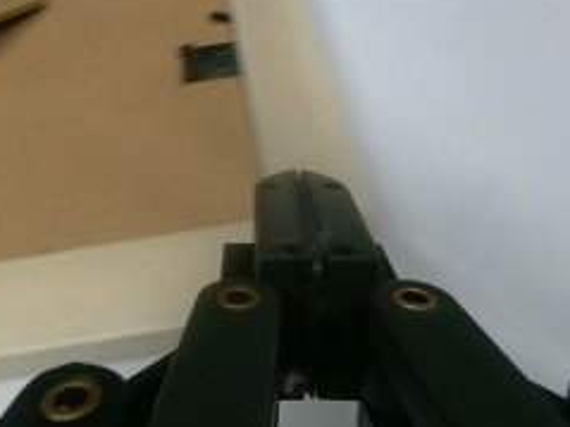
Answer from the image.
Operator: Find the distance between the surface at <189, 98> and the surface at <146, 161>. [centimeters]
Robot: 2.8
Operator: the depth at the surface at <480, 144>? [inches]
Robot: 6.2
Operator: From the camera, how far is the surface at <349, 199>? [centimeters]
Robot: 10.2
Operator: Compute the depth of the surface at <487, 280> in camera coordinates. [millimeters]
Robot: 138
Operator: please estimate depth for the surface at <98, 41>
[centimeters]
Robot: 19.2
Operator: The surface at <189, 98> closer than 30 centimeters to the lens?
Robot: yes
